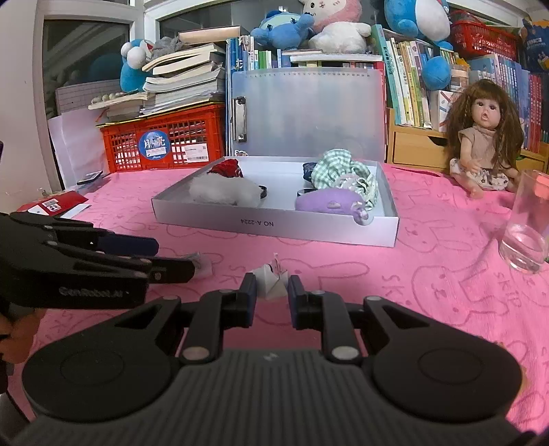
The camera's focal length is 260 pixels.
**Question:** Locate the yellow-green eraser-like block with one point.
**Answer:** There isn't a yellow-green eraser-like block in this view.

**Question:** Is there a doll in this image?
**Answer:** yes

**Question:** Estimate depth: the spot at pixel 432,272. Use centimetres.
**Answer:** Roughly 20.6 cm.

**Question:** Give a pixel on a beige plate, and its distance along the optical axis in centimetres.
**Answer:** No beige plate in view, so I can't say.

